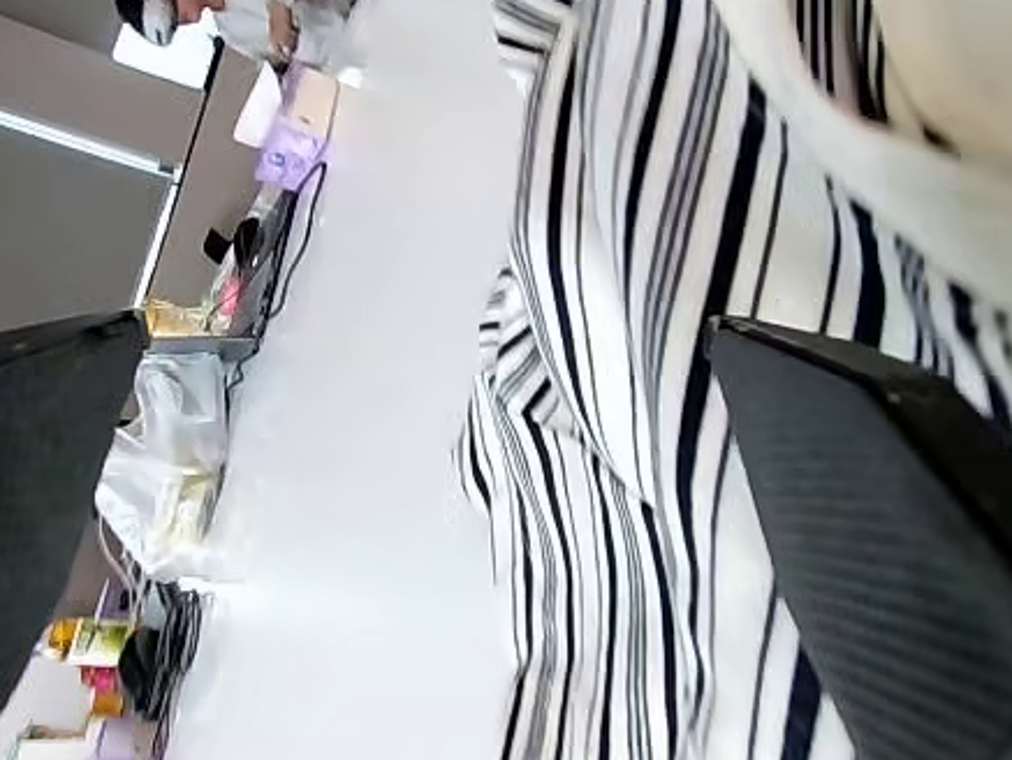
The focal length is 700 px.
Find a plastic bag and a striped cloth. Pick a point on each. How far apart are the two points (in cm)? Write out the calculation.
Plastic bag: pixel (160, 473), depth ≈ 84.2 cm
Striped cloth: pixel (677, 207), depth ≈ 17.2 cm
Gap across the image ≈ 45.9 cm
Depth gap = 84.2 − 17.2 = 67.0 cm
Straight-line distance = √(gap across the image² + depth gap²) = √(45.9² + 67.0²) = 81.2 cm
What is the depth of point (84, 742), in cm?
73.1
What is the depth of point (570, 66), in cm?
23.0
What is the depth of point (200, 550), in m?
0.861
